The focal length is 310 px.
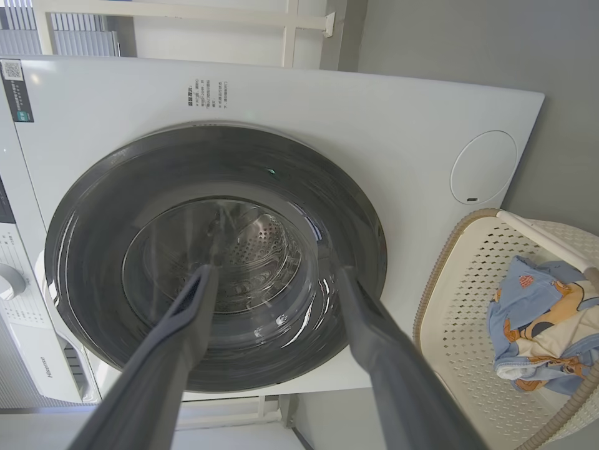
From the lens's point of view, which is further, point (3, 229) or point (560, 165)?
point (560, 165)

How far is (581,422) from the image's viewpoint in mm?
325

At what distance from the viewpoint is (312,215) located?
391mm

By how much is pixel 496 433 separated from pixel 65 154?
24.83 inches

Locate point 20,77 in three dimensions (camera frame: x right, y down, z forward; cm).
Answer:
(-28.5, -15.2, 27.7)

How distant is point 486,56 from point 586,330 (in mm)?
447

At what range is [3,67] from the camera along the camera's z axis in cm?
26.9

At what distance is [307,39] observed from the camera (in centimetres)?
105.2

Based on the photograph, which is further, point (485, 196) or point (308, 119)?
point (485, 196)

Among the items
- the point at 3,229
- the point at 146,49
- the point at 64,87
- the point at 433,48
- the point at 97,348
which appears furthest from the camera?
the point at 146,49

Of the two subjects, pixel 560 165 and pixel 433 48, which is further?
pixel 433 48

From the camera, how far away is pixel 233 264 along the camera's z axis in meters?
0.506

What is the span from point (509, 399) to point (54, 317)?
669 mm

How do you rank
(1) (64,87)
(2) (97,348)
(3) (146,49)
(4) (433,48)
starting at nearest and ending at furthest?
(1) (64,87)
(2) (97,348)
(4) (433,48)
(3) (146,49)

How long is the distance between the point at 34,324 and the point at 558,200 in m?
0.775

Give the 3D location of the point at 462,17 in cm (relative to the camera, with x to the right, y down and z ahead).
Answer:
(30.5, -38.9, 59.2)

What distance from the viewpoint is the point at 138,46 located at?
38.53 inches

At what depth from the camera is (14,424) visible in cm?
153.4

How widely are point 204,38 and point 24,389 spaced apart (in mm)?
2004

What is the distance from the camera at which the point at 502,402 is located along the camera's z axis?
445mm

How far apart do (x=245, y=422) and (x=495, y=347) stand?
5.634ft

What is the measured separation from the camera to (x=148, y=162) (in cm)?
30.1

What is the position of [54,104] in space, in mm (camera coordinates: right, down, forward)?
(-261, -130, 296)
